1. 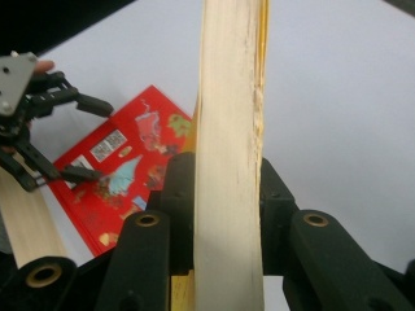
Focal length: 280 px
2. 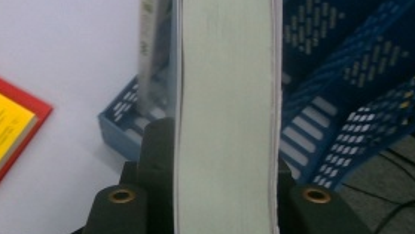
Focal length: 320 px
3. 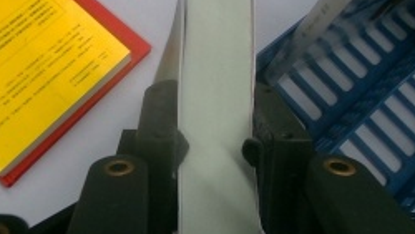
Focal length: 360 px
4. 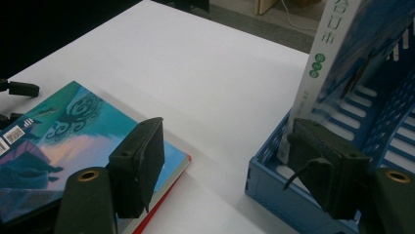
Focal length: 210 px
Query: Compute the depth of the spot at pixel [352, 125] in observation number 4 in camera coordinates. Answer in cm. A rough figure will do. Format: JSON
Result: {"estimate_cm": 29}
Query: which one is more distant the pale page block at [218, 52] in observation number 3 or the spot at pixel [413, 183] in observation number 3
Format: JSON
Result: {"estimate": "spot at pixel [413, 183] in observation number 3"}
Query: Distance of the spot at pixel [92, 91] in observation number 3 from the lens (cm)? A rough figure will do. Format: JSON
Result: {"estimate_cm": 30}
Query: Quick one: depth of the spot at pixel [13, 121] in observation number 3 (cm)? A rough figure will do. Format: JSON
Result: {"estimate_cm": 28}
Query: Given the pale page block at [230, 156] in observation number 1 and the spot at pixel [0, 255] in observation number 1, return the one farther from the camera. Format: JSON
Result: {"estimate": "spot at pixel [0, 255] in observation number 1"}
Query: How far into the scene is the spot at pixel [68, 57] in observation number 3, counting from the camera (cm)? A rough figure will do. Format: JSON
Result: {"estimate_cm": 30}
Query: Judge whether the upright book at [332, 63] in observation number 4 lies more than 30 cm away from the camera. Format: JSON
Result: {"estimate": false}
